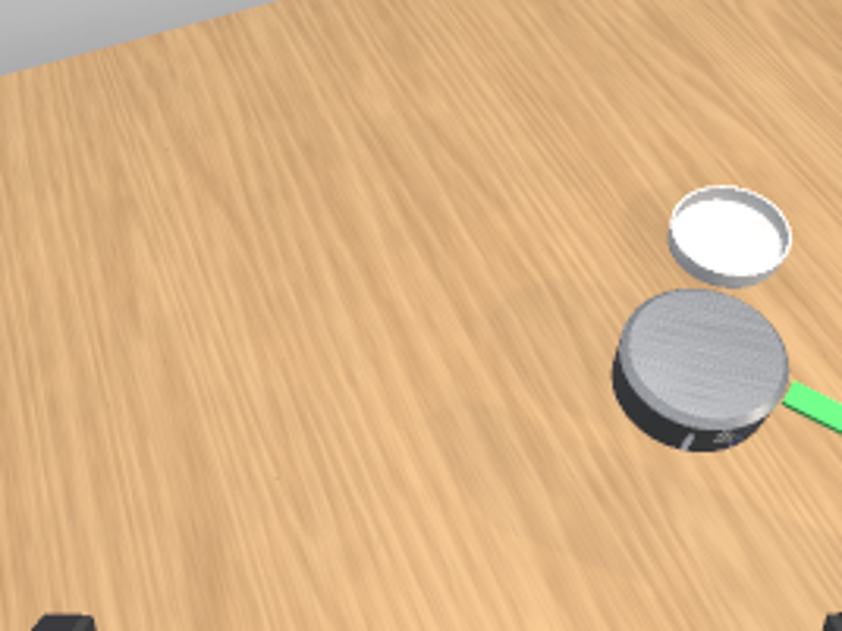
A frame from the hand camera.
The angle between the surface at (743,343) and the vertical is 90°.
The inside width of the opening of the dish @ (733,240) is 0.07 m.
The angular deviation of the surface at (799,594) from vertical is 90°.
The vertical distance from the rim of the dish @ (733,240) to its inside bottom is 0.01 m.
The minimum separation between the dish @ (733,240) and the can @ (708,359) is 0.03 m.
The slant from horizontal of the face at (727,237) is 0°.
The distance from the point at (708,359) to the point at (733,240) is 0.12 m.
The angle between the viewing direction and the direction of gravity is 35°.
